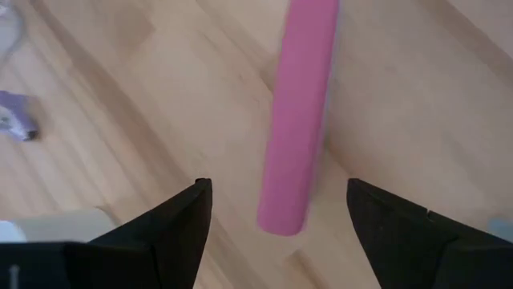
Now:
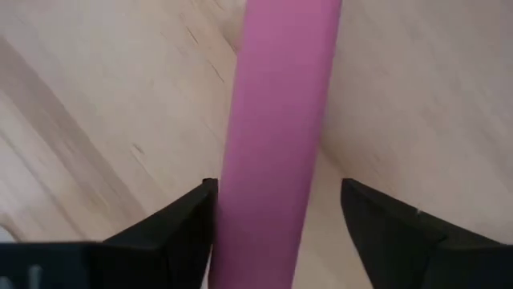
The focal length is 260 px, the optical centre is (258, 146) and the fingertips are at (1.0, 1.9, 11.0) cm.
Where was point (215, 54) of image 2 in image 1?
[256, 91]
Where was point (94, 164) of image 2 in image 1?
[169, 167]
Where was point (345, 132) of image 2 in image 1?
[349, 143]
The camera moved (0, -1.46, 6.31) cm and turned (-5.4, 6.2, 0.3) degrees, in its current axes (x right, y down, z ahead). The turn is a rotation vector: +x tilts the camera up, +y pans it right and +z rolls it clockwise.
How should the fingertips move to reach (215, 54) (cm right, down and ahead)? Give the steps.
Match in image 1: (256, 91)
Lens distortion: small
With the camera's turn undone = (256, 91) rotated by (5.4, -6.2, -0.3) degrees = (227, 64)
Disparity in x = 227 - 215 = 12 px
Pixels from centre = 227 - 258 = -31 px
Depth = (focal length * move right - pixels from centre * move ahead) / disparity = (260 * 0 - (-31) * 6.31) / 12 = (0 - (-195.61)) / 12 = 195.61 / 12 = 16.3 cm
Right of the camera = (x - centre x) * depth / focal length = (215 - 258) * 16.3 / 260 = -2.7 cm
Down from the camera = (y - centre y) * depth / focal length = (54 - 146) * 16.3 / 260 = -5.8 cm
Offset = (right, down, depth) - fingertips = (-2.7, -5.8, 16.3) - (1.0, 1.9, 11.0) = (-3.7, -7.7, 5.3) cm
Would the fingertips close on that exact spot? no
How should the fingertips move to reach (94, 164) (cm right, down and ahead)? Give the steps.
Match in image 1: (169, 167)
Lens distortion: small
With the camera's turn undone = (169, 167) rotated by (5.4, -6.2, -0.3) degrees = (137, 143)
Disparity in x = 137 - 94 = 43 px
Pixels from centre = 137 - 258 = -121 px
Depth = (focal length * move right - pixels from centre * move ahead) / disparity = (260 * 0 - (-121) * 6.31) / 43 = (0 - (-763.51)) / 43 = 763.51 / 43 = 17.8 cm
Right of the camera ≈ -11.4 cm
Down from the camera ≈ 1.2 cm
Offset = (right, down, depth) - fingertips = (-11.4, 1.2, 17.8) - (1.0, 1.9, 11.0) = (-12.4, -0.7, 6.8) cm
Would the fingertips close on that exact spot? no
